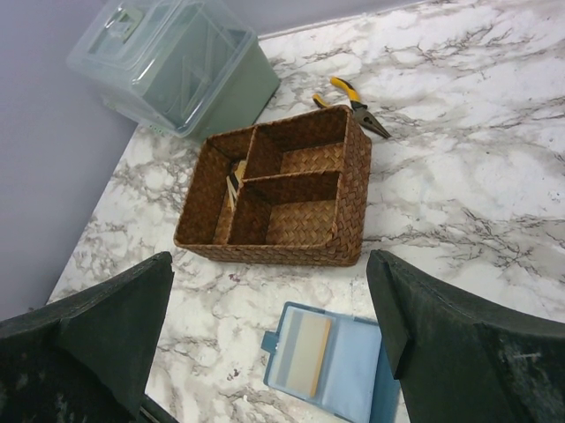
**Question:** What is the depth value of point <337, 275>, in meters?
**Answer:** 0.432 meters

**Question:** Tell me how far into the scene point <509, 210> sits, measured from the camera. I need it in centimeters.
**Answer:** 35.8 centimeters

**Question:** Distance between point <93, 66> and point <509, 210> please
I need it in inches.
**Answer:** 26.4 inches

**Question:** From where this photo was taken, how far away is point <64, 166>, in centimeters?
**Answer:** 83.0 centimeters

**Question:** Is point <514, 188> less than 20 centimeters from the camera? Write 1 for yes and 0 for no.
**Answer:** 0

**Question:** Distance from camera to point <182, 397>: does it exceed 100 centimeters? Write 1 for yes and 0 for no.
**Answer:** 0

